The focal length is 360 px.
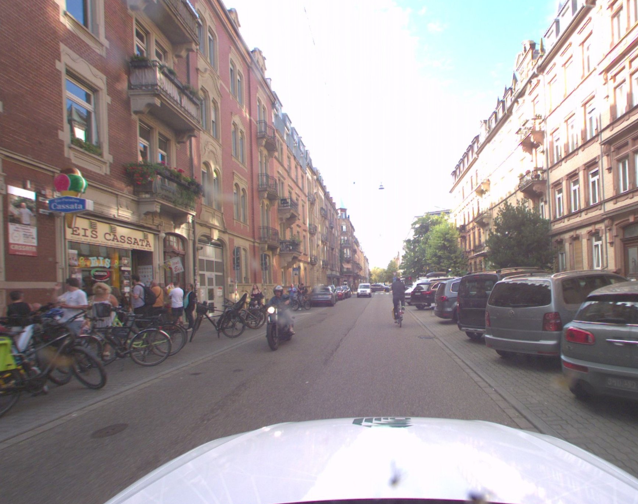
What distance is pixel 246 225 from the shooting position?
23.0 meters

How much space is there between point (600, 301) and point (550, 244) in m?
21.3

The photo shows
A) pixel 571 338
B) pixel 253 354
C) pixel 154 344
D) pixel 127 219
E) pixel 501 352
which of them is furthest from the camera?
pixel 127 219

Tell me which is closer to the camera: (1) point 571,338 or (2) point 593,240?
(1) point 571,338

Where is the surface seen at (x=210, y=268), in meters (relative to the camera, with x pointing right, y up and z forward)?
(-5.13, -0.86, 18.60)

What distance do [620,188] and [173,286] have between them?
20.2 metres

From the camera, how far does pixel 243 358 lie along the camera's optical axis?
25.6 ft

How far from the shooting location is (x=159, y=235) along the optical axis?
14.1 meters

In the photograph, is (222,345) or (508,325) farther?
(222,345)

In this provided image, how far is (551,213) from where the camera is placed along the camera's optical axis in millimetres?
22478

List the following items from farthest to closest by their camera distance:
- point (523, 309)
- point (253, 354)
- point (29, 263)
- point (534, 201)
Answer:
point (534, 201) → point (29, 263) → point (253, 354) → point (523, 309)

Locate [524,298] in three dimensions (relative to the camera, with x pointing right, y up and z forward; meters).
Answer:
(3.50, -0.77, 5.53)

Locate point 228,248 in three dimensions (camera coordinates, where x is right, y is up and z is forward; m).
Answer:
(-4.63, 0.10, 20.18)

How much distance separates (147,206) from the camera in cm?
1329

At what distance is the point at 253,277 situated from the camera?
23.5m

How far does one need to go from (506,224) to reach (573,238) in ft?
13.5

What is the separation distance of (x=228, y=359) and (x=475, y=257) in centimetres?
4031

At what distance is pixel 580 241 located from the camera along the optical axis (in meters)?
19.4

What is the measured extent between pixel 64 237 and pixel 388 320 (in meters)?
11.0

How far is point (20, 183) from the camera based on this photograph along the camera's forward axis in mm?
9498

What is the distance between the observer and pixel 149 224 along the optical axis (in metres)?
13.8

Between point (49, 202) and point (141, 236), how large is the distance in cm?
352

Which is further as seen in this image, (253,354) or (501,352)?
(253,354)
